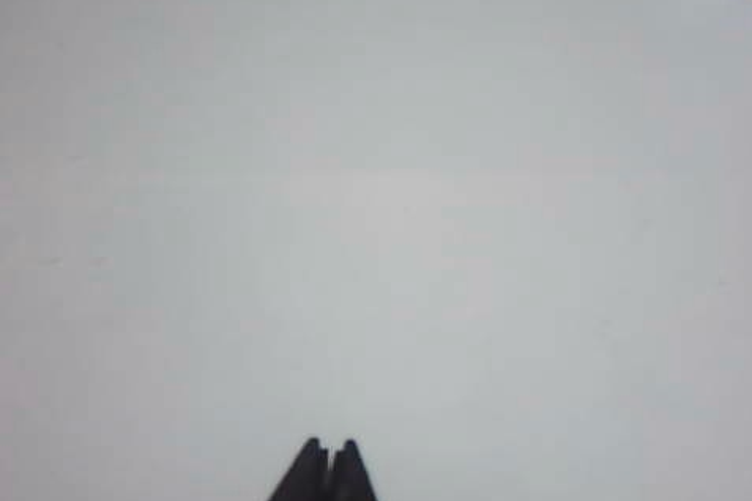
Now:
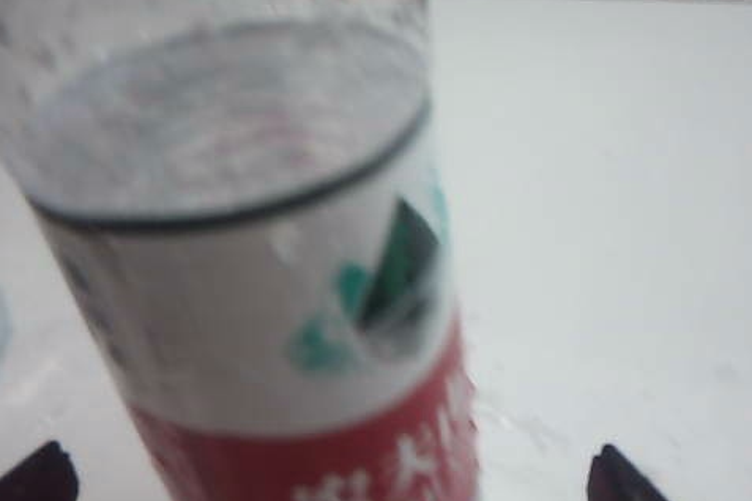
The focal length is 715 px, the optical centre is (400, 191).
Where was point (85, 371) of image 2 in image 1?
out of view
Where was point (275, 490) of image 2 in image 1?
out of view
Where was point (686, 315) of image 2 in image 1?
[62, 140]
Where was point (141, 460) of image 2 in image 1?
out of view
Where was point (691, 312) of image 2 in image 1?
[66, 138]
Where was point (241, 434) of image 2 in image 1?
out of view
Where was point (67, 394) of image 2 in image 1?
out of view
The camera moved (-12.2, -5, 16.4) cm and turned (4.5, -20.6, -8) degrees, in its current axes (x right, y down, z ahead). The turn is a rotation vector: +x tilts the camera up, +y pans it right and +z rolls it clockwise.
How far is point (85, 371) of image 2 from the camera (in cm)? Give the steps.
In image 1: out of view, so can't triangulate
Estimated depth ≈ 24.4 cm
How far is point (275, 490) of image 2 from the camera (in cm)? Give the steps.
In image 1: out of view, so can't triangulate
Estimated depth ≈ 12.0 cm
